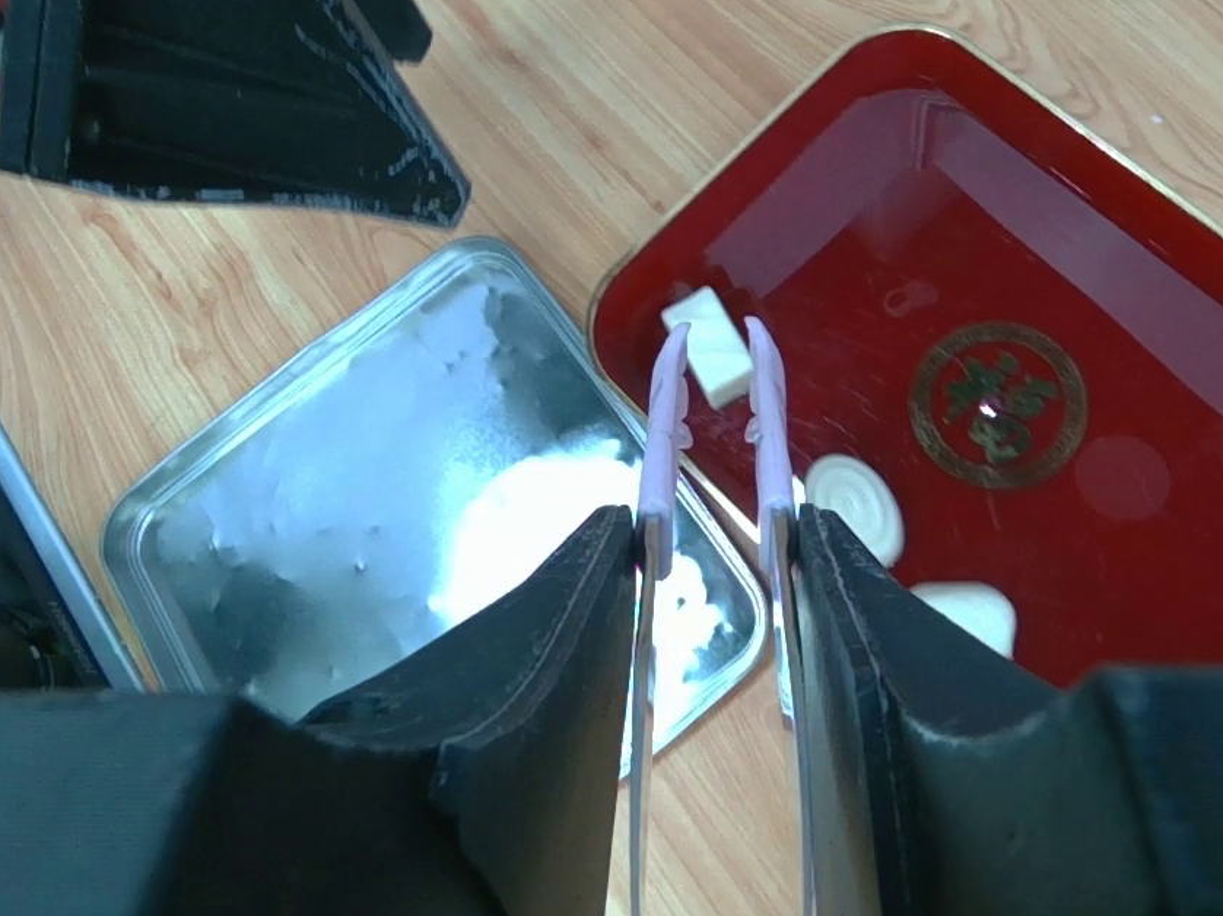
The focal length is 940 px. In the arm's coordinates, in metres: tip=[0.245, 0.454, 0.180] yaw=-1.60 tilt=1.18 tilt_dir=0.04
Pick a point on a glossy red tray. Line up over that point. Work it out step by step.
Glossy red tray: pixel (1160, 451)
Where the gripper would land: (793, 621)
Offset right in the picture: about 0.115 m
Offset up in the picture: about 0.048 m
Picture right, in the arm's axes = (cos(yaw), sin(yaw)) = (cos(-1.60), sin(-1.60)) = (-0.029, -1.000)
Picture up, in the arm's axes = (-sin(yaw), cos(yaw)) = (1.000, -0.029)
Move = offset right * picture right + offset up * picture up = 0.115 * (-0.029, -1.000) + 0.048 * (1.000, -0.029) = (0.045, -0.116) m
Target = tip + move = (0.245, 0.454) + (0.045, -0.116) = (0.290, 0.338) m
Distance to move = sqrt(0.045^2 + (-0.116)^2) = 0.124 m
Lined up to begin with (within 0.02 m)? 0.124 >= 0.02, so no
